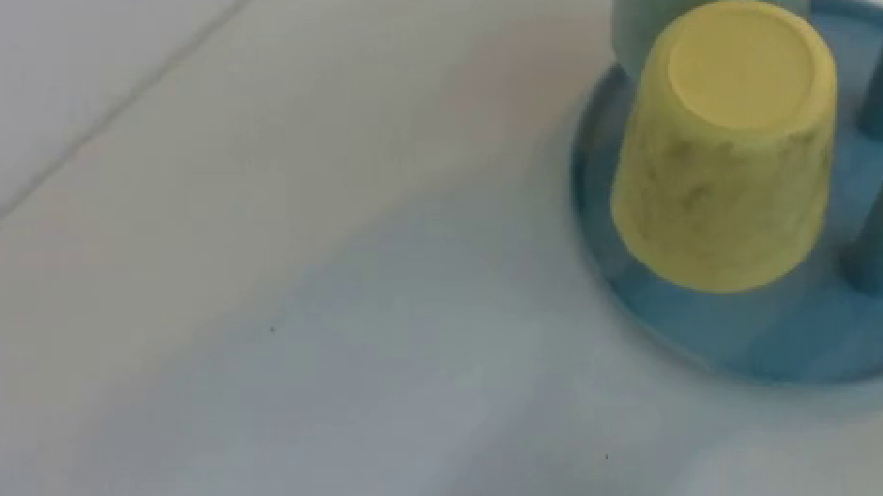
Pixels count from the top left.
Give me a length estimate for the yellow cup. I'd say 10.2 cm.
The yellow cup — how wide is it in reality? It's about 6.7 cm across.
How far is the yellow cup from where the picture was taken? Roughly 37.0 cm.
